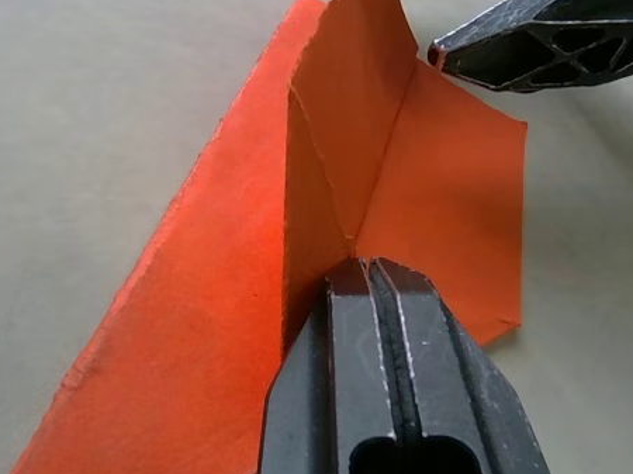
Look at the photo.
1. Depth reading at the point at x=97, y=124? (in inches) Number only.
4.4
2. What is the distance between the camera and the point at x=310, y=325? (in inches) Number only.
2.9
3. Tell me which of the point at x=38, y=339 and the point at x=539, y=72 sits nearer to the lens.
point at x=38, y=339
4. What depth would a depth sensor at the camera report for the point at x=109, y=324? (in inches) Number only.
3.4
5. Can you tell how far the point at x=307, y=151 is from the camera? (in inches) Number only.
3.3
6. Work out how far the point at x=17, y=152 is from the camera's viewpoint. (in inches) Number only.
4.0
